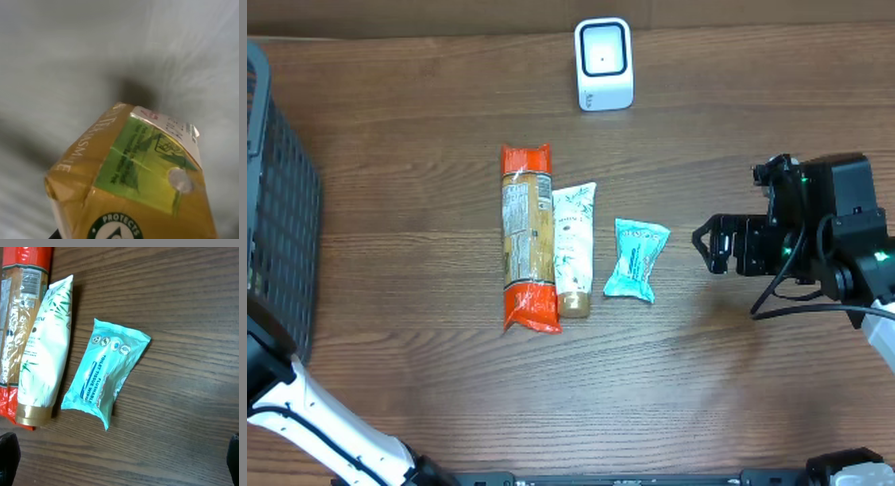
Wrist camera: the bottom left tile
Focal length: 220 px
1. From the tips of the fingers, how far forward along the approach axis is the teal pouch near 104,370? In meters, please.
0.165 m
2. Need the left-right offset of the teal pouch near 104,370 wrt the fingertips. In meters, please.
Left 0.022 m
